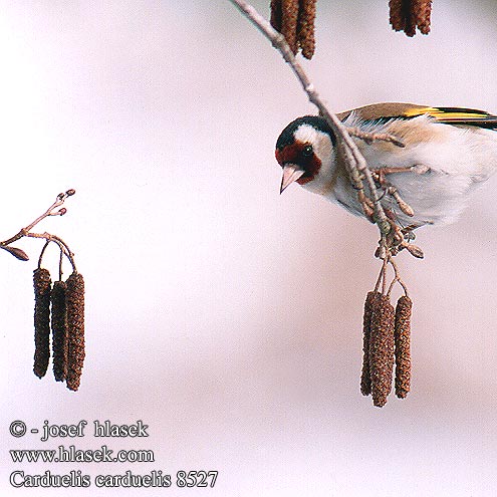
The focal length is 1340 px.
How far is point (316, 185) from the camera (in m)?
0.525
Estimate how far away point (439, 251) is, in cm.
61.4
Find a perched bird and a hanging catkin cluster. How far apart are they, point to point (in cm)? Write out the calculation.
Perched bird: pixel (415, 157), depth ~ 51.4 cm
Hanging catkin cluster: pixel (62, 325), depth ~ 49.4 cm
Offset across the image ~ 14.6 cm
Depth offset = 51.4 - 49.4 = 2.0 cm
Straight-line distance = sqrt(offset across the image**2 + depth offset**2) = sqrt(14.6**2 + 2.0**2) = 14.7 cm
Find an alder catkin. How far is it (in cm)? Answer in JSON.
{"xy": [75, 328], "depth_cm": 49.0}
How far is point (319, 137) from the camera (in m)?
0.513
